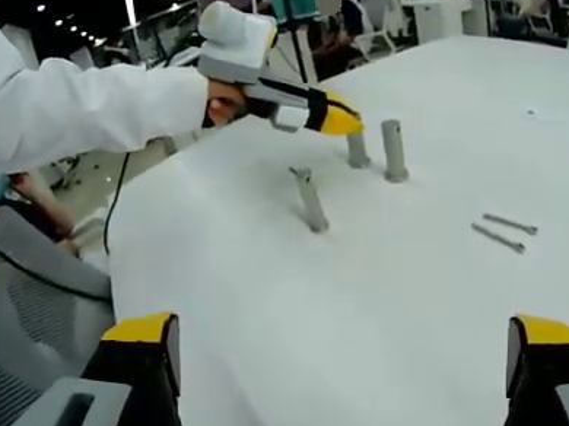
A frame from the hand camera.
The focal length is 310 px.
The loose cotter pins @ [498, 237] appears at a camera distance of 21 centimetres.
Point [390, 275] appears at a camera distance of 23 centimetres.
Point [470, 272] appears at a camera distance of 20 centimetres.
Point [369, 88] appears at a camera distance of 57 centimetres.
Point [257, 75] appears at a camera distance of 27 centimetres.
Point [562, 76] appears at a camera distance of 40 centimetres.
